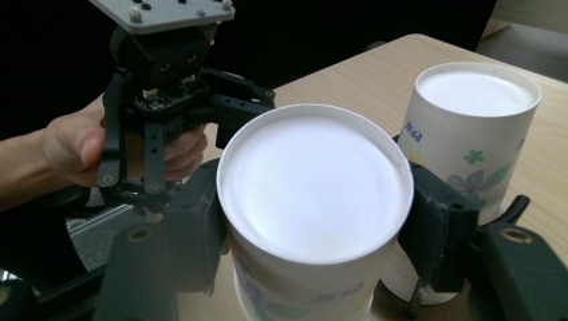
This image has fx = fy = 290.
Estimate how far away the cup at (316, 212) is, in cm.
7.5
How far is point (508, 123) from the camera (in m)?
0.130
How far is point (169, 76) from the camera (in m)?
0.173
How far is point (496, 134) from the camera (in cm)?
13.2
